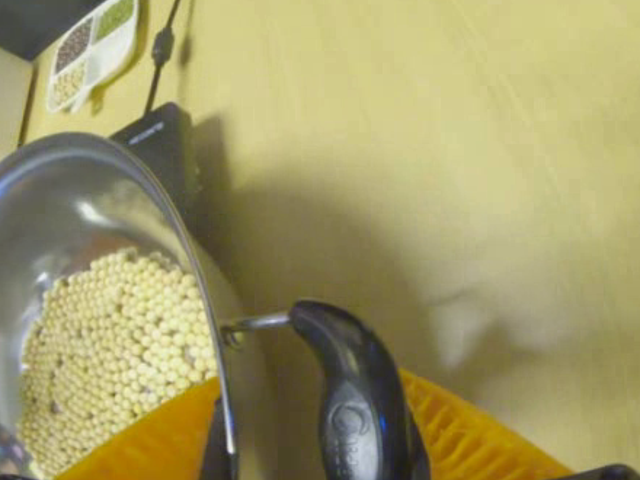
(1) Does the gap between the lens and the pot near (40, 237) exceed 170 millimetres? Format: JSON
Solution: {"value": true}
(2) Would the spot at (450, 45) be more than 100 millimetres from the camera in this shot? Format: JSON
Solution: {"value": true}
(3) Camera-to-spot at (556, 474) range? Measure in mm. Format: JSON
Solution: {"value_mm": 81}
(4) Report the depth value at the spot at (560, 412). Measure in mm. Format: JSON
Solution: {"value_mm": 213}
(5) Can you tell how far the spot at (316, 130) is from the camera? Measure in mm. Format: JSON
Solution: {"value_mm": 321}
